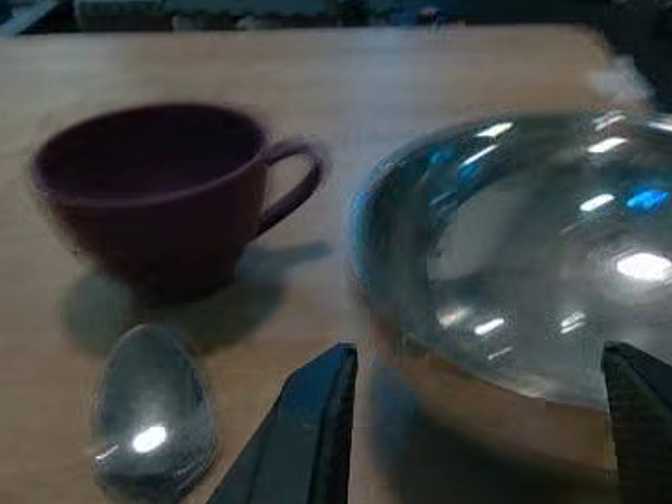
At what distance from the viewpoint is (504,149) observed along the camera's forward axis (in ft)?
0.940

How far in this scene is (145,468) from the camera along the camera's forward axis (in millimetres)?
237

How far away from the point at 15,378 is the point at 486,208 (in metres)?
0.194

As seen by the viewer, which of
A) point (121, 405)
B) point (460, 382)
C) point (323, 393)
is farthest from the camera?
point (121, 405)

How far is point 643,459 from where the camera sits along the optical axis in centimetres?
8.7

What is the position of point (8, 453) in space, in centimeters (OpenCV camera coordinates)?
(-11.2, 7.0, 26.4)

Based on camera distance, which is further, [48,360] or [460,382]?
[48,360]

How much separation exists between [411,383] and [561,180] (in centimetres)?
12.6

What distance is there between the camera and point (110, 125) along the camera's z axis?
0.333 metres

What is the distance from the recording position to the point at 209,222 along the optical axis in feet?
0.915

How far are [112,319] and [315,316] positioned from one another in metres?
0.087

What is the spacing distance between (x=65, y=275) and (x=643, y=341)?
0.259 metres

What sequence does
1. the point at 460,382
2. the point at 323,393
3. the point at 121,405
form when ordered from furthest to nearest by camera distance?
the point at 121,405
the point at 460,382
the point at 323,393

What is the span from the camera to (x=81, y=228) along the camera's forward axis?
281 mm

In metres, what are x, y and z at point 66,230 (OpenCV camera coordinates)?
(-0.102, -0.008, 0.293)

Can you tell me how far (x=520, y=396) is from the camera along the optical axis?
17.0cm

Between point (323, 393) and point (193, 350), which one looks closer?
point (323, 393)

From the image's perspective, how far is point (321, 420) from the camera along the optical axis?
8.4cm

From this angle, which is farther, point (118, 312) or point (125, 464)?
point (118, 312)

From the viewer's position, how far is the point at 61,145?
1.037 feet

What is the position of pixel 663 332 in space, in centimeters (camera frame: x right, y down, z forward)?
(11.2, 2.7, 24.3)

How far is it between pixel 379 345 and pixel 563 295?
8.6 cm

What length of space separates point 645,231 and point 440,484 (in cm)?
12.5
